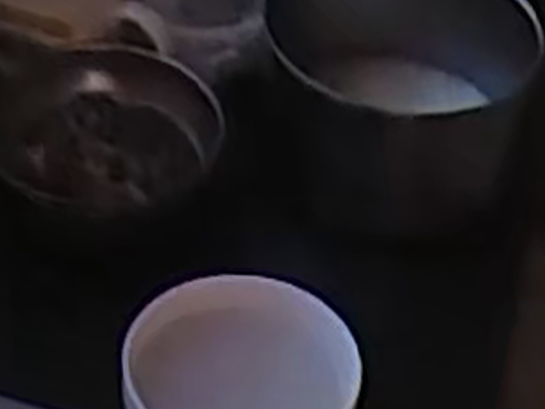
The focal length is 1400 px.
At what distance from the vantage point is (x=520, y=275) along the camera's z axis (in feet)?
5.840

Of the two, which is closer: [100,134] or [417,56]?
[100,134]

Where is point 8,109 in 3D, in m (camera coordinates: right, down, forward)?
(-0.134, -0.048, 0.705)

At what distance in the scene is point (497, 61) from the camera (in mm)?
771

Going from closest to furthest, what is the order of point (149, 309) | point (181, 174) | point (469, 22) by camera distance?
point (149, 309) → point (181, 174) → point (469, 22)

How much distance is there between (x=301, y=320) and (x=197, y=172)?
10.1 cm

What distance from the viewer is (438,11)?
0.764 meters

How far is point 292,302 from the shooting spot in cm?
64.2

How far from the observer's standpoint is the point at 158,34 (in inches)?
29.00

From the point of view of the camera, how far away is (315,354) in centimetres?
62.2

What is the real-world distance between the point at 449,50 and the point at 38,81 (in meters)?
0.230

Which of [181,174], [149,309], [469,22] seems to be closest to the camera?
[149,309]

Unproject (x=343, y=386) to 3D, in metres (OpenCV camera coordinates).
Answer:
(0.031, 0.079, 0.605)

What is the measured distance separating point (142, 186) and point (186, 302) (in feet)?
0.247

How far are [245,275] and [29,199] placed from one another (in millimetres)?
110

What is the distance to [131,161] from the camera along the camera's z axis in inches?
27.39

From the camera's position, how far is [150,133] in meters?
0.707

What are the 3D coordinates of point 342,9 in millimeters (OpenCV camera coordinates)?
(37, -104, 764)

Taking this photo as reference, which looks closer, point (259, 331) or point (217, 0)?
point (259, 331)

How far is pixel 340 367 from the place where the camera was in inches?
24.18

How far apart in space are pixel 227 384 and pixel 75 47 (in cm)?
21.6

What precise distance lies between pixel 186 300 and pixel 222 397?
60 millimetres

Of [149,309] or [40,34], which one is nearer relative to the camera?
[149,309]
